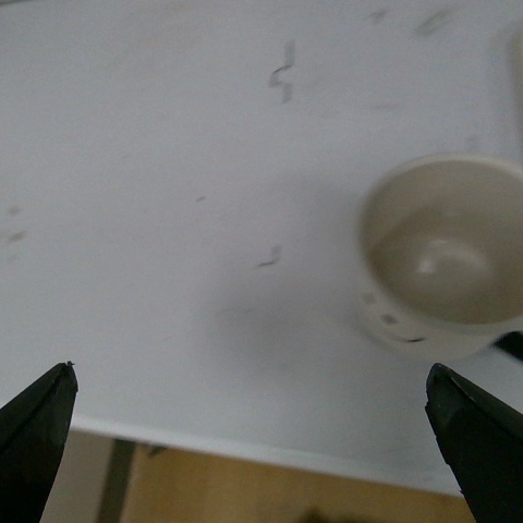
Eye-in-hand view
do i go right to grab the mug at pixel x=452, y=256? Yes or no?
Yes
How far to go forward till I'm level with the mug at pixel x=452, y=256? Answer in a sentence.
Looking down the gripper's axis, the fingertips are behind the mug at pixel x=452, y=256 by 154 millimetres.
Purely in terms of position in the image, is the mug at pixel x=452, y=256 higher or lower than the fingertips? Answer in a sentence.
The mug at pixel x=452, y=256 is higher in the image.
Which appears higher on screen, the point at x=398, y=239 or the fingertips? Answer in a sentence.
The point at x=398, y=239 is higher in the photo.
